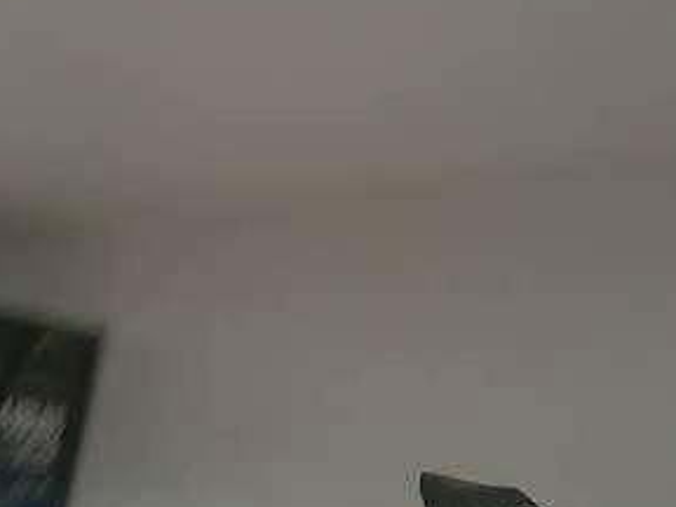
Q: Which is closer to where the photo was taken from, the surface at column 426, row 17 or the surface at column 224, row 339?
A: The surface at column 426, row 17.
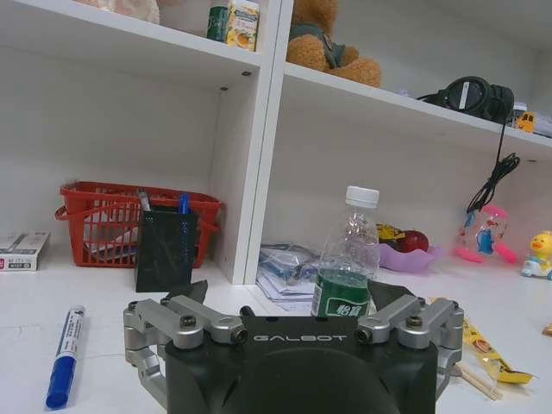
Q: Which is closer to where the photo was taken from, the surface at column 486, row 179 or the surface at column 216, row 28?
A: The surface at column 216, row 28.
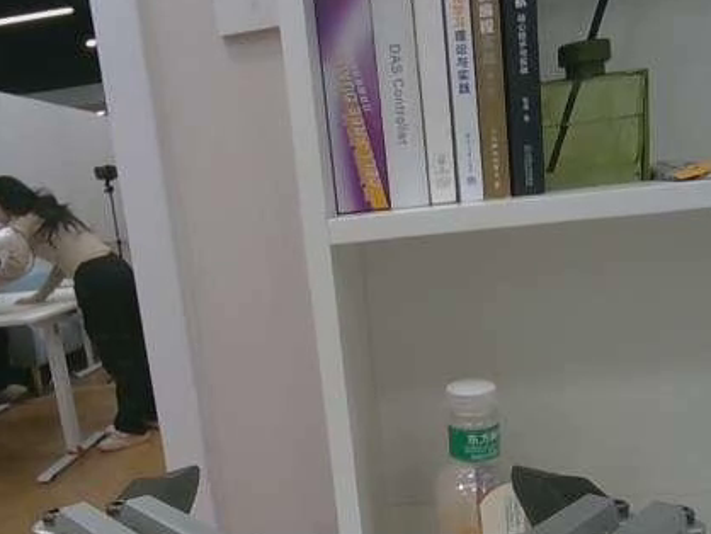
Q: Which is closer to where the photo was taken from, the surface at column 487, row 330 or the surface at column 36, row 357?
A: The surface at column 487, row 330.
